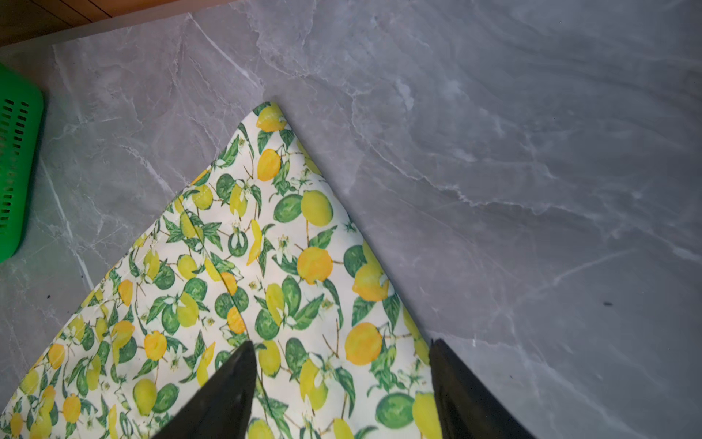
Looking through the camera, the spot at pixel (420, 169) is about 17cm away.
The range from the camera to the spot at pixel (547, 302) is 14cm.
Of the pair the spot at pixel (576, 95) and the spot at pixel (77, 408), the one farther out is the spot at pixel (77, 408).
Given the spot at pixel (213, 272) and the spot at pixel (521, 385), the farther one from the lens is the spot at pixel (213, 272).
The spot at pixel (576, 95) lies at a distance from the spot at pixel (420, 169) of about 10cm.
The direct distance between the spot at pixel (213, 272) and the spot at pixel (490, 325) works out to 20cm.
